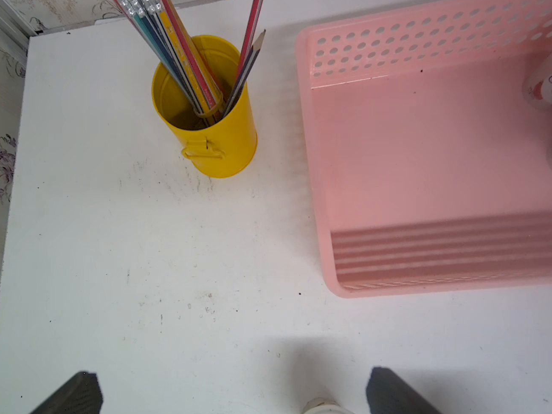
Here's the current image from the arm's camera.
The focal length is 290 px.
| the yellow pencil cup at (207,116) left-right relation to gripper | Left |
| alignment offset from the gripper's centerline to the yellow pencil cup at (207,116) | Left 28 mm and up 46 mm |
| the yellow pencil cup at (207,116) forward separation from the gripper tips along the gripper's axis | 242 mm |
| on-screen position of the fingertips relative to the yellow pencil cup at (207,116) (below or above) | Below |
